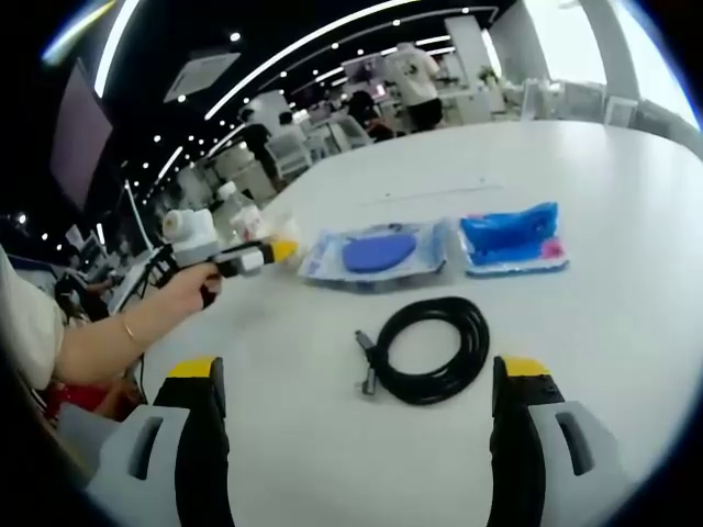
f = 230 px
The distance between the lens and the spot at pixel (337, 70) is 3874 millimeters.
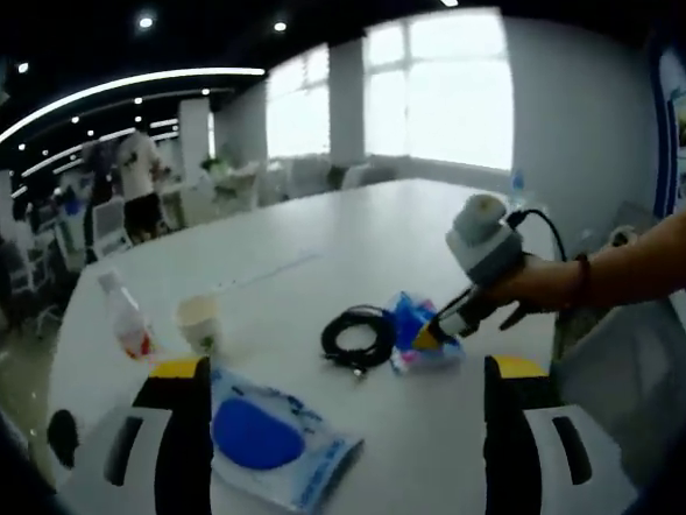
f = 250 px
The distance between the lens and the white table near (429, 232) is 765 millimeters.
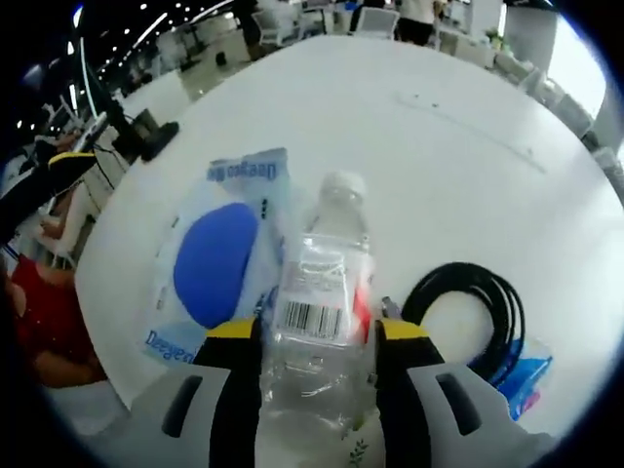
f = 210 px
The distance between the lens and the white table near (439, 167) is 185 millimeters.
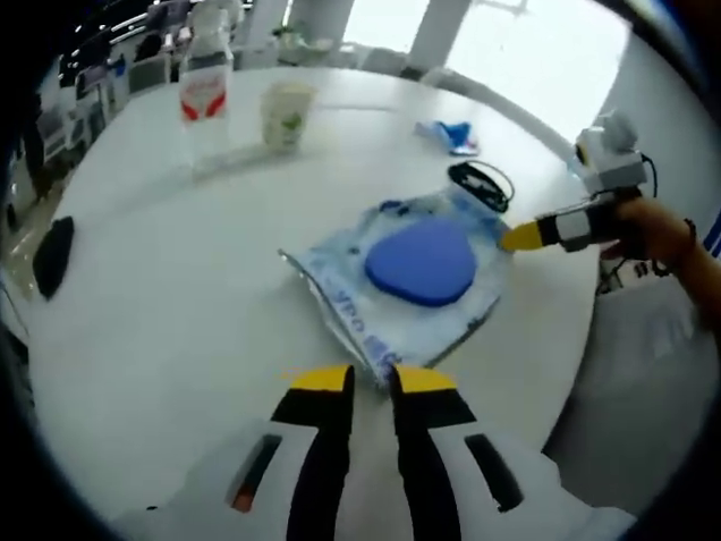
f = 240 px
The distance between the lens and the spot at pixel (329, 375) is 97 millimeters.
